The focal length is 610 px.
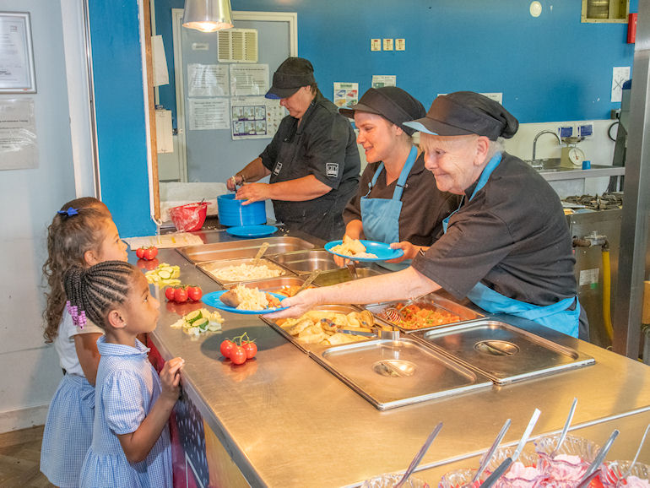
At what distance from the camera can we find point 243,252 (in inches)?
132

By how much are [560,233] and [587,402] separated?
711 mm

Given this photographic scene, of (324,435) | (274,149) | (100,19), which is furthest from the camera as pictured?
(274,149)

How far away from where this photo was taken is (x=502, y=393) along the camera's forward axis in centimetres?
165

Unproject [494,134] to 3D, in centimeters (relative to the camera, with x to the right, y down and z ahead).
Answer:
(57, -37, 205)

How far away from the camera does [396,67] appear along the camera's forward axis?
6.47 metres

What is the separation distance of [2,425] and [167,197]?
5.89 feet

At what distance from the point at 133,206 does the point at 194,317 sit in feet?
5.16

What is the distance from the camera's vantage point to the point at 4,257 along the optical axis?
3.76 meters

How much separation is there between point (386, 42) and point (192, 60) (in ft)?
6.59

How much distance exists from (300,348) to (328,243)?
1018 mm

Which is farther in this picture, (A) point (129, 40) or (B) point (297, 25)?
(B) point (297, 25)

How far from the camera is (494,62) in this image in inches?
272

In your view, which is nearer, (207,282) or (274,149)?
(207,282)

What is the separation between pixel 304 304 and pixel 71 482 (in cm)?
120

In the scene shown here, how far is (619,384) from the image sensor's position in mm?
1690

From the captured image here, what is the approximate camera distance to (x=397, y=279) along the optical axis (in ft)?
6.82

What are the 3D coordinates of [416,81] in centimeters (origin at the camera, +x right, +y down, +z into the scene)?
(99, -175, 660)

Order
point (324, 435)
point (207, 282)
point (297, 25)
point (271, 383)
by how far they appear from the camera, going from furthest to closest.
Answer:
point (297, 25)
point (207, 282)
point (271, 383)
point (324, 435)

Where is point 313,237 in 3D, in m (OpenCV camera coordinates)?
(-0.07, -0.04, 3.57)

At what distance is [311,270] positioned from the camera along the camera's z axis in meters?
3.16

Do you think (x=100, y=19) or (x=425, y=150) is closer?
(x=425, y=150)

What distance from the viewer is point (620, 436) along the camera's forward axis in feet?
4.65
